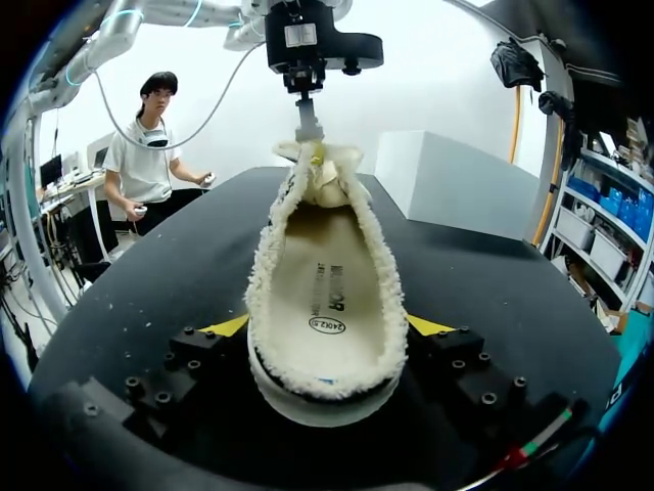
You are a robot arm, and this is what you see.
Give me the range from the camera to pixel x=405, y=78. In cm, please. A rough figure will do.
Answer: Around 106 cm
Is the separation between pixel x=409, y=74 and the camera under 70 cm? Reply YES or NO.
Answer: NO
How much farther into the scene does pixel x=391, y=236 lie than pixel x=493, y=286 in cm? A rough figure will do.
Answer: Around 8 cm
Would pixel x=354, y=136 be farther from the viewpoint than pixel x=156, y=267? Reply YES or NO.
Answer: YES
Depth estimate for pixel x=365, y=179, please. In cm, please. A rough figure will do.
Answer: Around 57 cm
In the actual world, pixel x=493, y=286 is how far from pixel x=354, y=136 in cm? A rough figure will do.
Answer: Around 134 cm
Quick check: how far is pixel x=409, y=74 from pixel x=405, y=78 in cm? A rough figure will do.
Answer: Around 5 cm
